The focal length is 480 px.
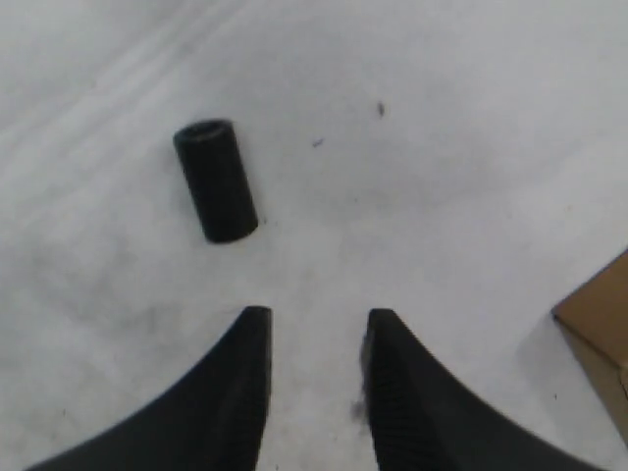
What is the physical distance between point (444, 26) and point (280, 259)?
10.1 centimetres

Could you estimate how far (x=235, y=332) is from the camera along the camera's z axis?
0.100 m

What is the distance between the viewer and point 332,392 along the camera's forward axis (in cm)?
21.1

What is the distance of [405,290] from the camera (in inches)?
8.00

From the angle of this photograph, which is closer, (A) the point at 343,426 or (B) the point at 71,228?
(B) the point at 71,228

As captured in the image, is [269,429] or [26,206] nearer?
[26,206]

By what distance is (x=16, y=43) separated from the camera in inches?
5.29

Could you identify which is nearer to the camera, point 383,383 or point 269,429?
point 383,383

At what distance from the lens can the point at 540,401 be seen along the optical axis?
0.253 m

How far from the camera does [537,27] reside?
17.6cm

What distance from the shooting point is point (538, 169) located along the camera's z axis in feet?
0.656

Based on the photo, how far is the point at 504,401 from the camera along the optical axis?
24.5 cm

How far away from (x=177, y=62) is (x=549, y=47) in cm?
13.3

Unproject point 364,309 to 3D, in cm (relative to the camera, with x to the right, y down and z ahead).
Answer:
(2.1, 3.9, 20.1)

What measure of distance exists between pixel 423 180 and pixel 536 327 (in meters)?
0.104

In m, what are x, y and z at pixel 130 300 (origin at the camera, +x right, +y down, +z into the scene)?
(-0.064, 0.030, 0.171)

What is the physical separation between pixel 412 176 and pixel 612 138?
9.1 cm

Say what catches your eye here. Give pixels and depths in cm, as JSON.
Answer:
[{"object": "black sleeve", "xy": [217, 179], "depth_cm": 14.8}]
